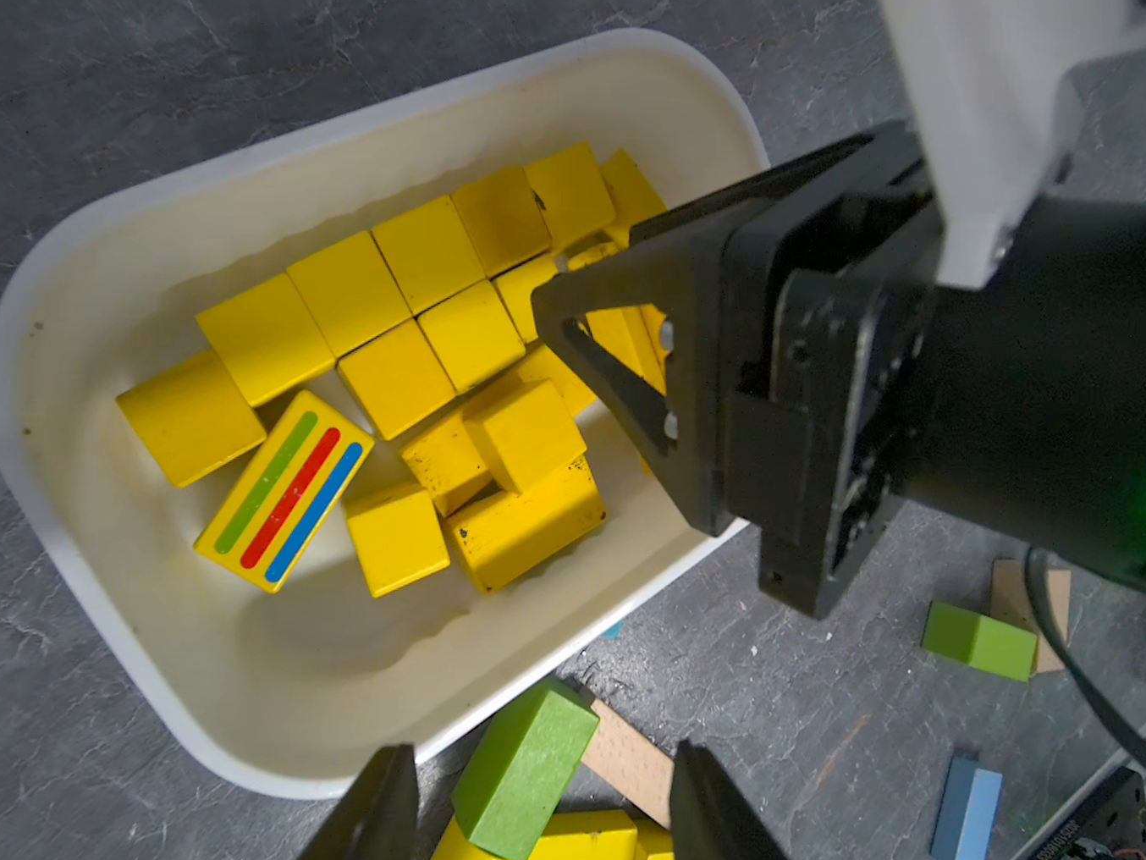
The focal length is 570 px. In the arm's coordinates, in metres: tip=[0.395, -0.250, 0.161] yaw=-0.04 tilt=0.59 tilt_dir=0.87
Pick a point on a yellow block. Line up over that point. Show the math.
Yellow block: pixel (190, 414)
Where the gripper would land: (403, 593)
Error right in the picture ≈ -0.068 m
Error up in the picture ≈ 0.063 m
Picture right, in the arm's axes = (cos(yaw), sin(yaw)) = (cos(-0.04), sin(-0.04)) = (0.999, -0.040)
Picture up, in the arm's axes = (-sin(yaw), cos(yaw)) = (0.040, 0.999)
Move = error right * picture right + error up * picture up = -0.068 * (0.999, -0.040) + 0.063 * (0.040, 0.999) = (-0.065, 0.066) m
Target = tip + move = (0.395, -0.250) + (-0.065, 0.066) = (0.330, -0.184) m
Distance to move = sqrt((-0.065)^2 + 0.066^2) = 0.093 m
Lined up before the move (within 0.02 m)? 0.093 >= 0.02, so no
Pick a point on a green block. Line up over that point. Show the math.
Green block: pixel (528, 756)
Where the gripper would land: (403, 593)
Error right in the picture ≈ 0.044 m
Error up in the picture ≈ -0.058 m
Picture right, in the arm's axes = (cos(yaw), sin(yaw)) = (cos(-0.04), sin(-0.04)) = (0.999, -0.040)
Picture up, in the arm's axes = (-sin(yaw), cos(yaw)) = (0.040, 0.999)
Move = error right * picture right + error up * picture up = 0.044 * (0.999, -0.040) + (-0.058) * (0.040, 0.999) = (0.042, -0.060) m
Target = tip + move = (0.395, -0.250) + (0.042, -0.060) = (0.437, -0.310) m
Distance to move = sqrt(0.042^2 + (-0.060)^2) = 0.073 m
Lined up before the move (within 0.02 m)? 0.073 >= 0.02, so no
